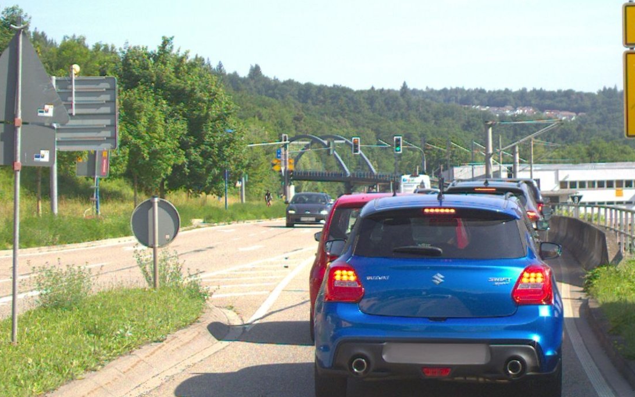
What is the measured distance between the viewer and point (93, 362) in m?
14.6

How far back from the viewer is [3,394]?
1199 centimetres

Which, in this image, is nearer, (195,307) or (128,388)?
(128,388)

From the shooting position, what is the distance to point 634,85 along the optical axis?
2716cm

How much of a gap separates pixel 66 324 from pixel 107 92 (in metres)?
52.3

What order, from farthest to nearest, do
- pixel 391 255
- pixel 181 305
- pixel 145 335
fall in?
pixel 181 305
pixel 145 335
pixel 391 255

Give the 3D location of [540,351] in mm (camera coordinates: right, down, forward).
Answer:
(1491, 1015, 13306)

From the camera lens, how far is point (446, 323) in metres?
13.4

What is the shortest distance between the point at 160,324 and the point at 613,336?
475cm

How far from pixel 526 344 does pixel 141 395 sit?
280 centimetres

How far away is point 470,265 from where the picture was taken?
44.1ft

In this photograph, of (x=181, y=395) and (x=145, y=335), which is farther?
(x=145, y=335)

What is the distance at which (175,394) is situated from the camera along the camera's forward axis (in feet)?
46.5

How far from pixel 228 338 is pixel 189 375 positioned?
3.85 m

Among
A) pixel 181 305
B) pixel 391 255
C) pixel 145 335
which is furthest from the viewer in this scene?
pixel 181 305

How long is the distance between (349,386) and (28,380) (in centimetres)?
229

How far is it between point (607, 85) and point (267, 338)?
9.77 metres

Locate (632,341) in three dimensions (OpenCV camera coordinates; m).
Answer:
(2.72, 1.22, 17.16)

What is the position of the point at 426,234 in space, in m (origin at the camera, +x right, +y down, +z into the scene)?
(0.81, 0.26, 14.73)

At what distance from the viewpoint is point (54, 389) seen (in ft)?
42.7

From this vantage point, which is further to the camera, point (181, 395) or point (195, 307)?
point (195, 307)

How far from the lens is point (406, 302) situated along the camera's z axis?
13.5 m

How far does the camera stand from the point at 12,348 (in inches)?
582
